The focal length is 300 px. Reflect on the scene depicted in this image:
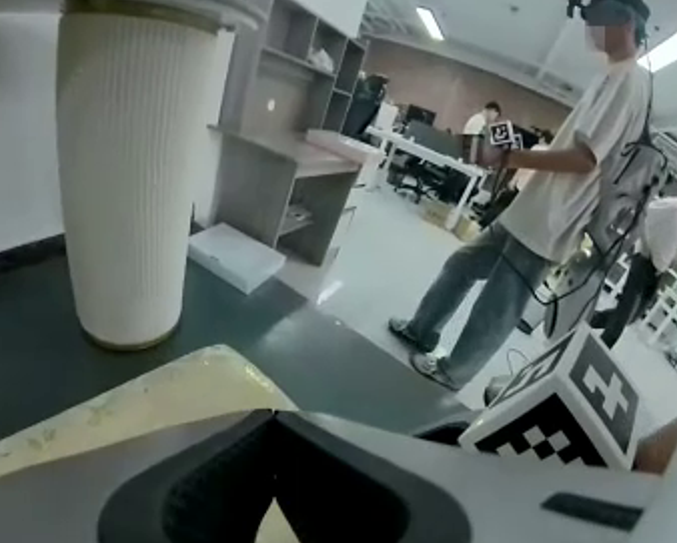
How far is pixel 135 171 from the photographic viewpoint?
426 mm

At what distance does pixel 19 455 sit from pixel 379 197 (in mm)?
4068

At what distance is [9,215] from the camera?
0.536 m

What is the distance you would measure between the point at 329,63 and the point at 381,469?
1.733 metres

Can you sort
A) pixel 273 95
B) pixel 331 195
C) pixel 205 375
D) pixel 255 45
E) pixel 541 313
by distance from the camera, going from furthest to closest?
pixel 541 313, pixel 331 195, pixel 273 95, pixel 255 45, pixel 205 375

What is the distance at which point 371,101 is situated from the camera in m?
2.346

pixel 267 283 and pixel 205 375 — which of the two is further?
pixel 267 283

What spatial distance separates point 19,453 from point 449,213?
13.875 ft

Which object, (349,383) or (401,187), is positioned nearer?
(349,383)

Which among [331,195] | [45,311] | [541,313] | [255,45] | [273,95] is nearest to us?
[45,311]

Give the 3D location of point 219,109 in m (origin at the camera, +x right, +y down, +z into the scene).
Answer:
(-0.464, -0.672, 1.076)

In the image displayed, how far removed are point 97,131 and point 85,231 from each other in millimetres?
205

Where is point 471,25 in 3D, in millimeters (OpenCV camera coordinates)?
(2312, -3848, 4005)

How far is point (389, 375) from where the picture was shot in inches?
37.37

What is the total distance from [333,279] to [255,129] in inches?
40.04

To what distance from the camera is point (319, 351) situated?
3.008ft

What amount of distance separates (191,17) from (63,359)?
0.781 m

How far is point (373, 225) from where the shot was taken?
2.989m

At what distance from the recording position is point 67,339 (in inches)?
22.33

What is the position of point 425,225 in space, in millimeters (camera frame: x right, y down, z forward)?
(1045, -541, 3629)

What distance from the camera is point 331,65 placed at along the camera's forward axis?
1407 mm

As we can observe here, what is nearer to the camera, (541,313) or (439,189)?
(541,313)

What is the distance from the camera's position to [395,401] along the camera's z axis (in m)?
0.871
